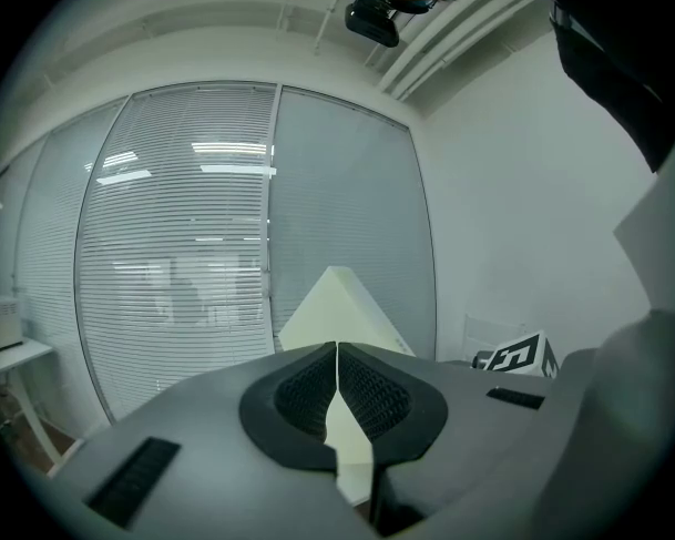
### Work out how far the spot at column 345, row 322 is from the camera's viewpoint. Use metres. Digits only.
0.243

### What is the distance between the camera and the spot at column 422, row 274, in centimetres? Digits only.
99.2

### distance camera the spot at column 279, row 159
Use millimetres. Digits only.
680

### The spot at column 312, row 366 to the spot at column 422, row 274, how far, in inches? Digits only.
42.0

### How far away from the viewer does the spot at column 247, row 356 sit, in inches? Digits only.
24.9

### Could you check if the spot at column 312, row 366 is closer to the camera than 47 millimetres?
no

